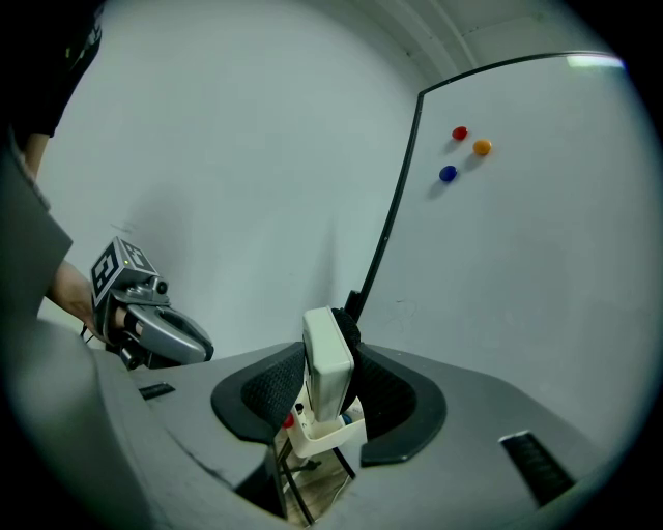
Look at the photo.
Please report the distance between the lens and the eraser at 324,346. 9.6 centimeters, roughly.
Pixel 284,155 closer than pixel 416,342? no
Give the 3D distance separating the eraser at 324,346 and pixel 270,248. The distance is about 57.5 centimeters.
Please determine whether pixel 396,216 is closer to the camera than pixel 307,287. yes
What's the spatial distance between pixel 396,216 and pixel 307,287? The distance is about 55.8 centimeters.
Range to pixel 244,265? Roughly 56.6 centimeters.
